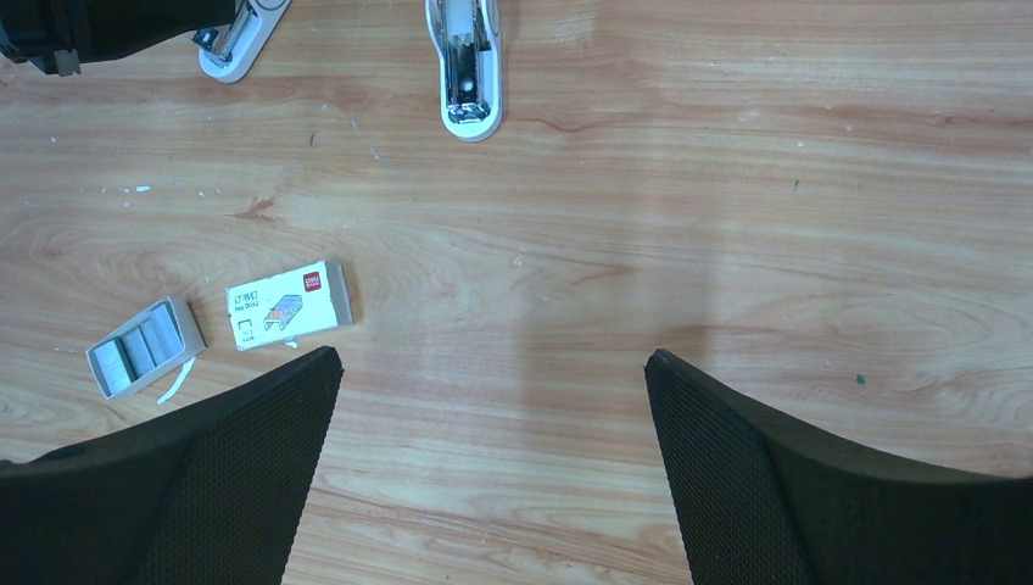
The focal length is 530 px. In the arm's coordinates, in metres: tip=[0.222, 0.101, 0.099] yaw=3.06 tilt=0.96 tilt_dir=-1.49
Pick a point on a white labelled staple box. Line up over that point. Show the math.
White labelled staple box: pixel (289, 305)
Where the gripper would land: (543, 347)
Offset right in the picture ≈ -0.116 m
Offset up in the picture ≈ 0.019 m
Picture right, in the arm's axes = (cos(yaw), sin(yaw)) = (cos(3.06), sin(3.06)) = (-0.997, 0.082)
Picture up, in the arm's axes = (-sin(yaw), cos(yaw)) = (-0.082, -0.997)
Move = offset right × picture right + offset up × picture up = -0.116 × (-0.997, 0.082) + 0.019 × (-0.082, -0.997) = (0.114, -0.028) m
New position = tip + move = (0.222, 0.101) + (0.114, -0.028) = (0.336, 0.073) m
Distance to move = √(0.114² + (-0.028)²) = 0.117 m
Already lined up (within 0.02 m)? 0.117 ≥ 0.02, so no
